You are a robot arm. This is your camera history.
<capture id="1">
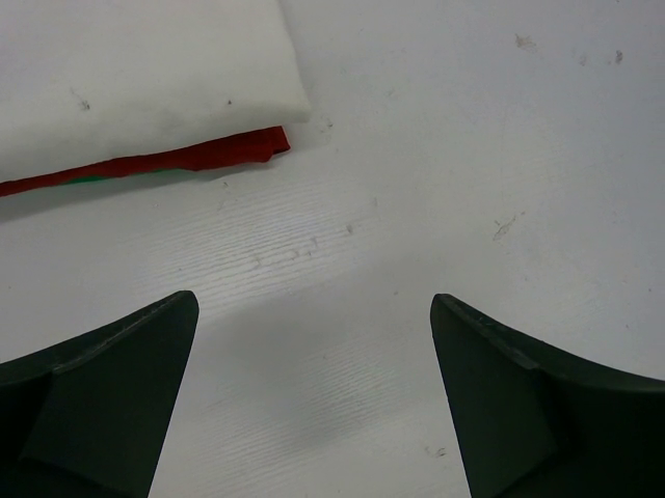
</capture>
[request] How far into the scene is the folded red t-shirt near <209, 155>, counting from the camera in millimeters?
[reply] 279
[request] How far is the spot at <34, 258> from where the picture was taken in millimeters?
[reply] 294
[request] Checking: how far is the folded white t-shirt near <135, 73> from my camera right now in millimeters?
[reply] 225
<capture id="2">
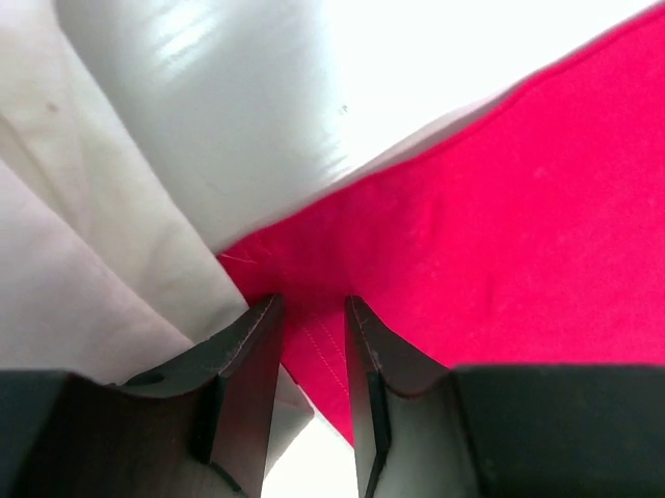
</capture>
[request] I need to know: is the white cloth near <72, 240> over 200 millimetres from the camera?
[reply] No
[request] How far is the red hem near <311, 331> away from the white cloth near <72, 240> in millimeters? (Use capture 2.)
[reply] 87
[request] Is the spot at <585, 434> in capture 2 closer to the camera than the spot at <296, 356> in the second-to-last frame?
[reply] Yes
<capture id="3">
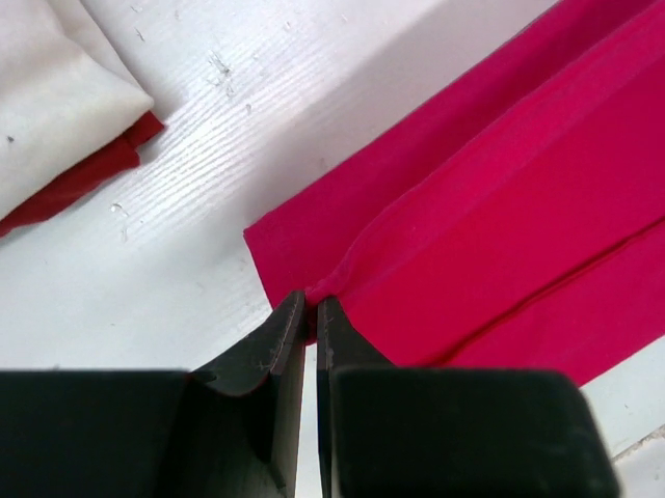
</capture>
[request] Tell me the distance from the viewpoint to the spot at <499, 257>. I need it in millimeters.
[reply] 248
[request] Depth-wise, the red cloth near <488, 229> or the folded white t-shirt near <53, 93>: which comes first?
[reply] folded white t-shirt
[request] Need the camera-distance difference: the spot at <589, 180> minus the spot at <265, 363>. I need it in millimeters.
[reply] 156
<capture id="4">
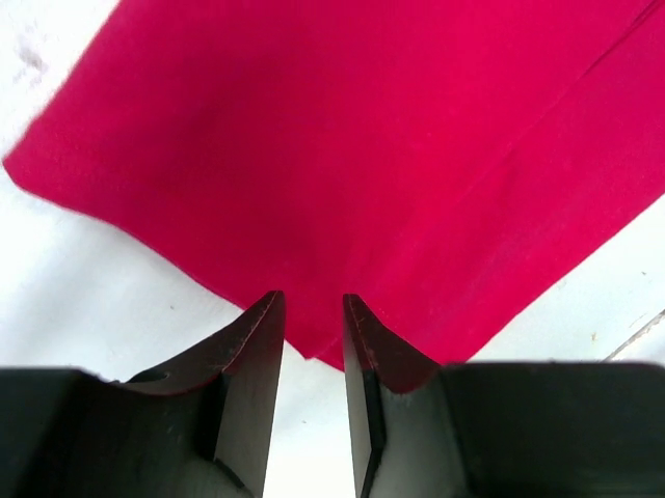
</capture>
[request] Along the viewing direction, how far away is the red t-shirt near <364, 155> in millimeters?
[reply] 163
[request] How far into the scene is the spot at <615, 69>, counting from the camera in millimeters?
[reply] 169
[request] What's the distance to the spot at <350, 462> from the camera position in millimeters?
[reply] 251
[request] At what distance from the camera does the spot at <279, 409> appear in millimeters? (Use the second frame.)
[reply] 170
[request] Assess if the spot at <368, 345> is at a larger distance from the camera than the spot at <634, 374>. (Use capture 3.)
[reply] No
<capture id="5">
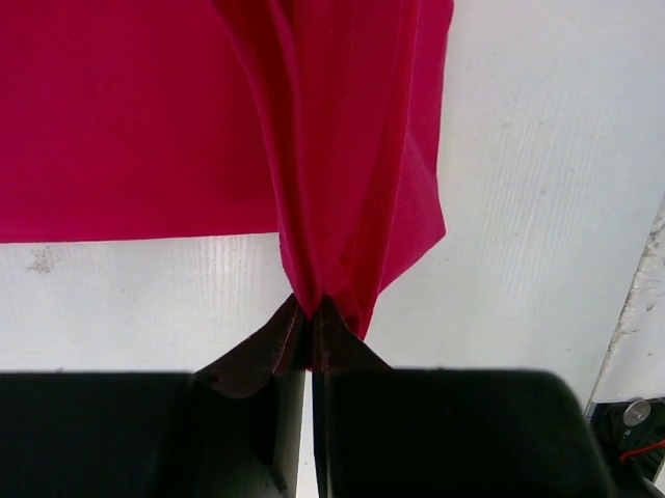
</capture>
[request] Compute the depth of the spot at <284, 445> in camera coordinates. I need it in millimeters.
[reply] 69
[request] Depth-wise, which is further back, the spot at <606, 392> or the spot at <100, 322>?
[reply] spot at <606, 392>
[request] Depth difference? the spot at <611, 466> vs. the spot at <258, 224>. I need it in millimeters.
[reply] 145
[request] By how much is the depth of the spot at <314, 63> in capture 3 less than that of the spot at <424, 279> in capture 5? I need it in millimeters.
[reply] 77
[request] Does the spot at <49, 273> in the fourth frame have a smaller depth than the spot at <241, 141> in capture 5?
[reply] Yes
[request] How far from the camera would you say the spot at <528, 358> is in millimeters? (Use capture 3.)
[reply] 277
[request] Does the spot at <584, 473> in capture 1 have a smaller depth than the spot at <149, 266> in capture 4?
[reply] Yes
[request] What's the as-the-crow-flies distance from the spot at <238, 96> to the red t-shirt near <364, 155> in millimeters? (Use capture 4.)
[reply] 53
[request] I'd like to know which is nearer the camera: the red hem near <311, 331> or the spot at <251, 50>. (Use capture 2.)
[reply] spot at <251, 50>
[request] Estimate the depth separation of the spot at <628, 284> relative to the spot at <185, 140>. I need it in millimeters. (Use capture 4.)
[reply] 90
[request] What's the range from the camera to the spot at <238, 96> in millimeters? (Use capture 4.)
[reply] 144
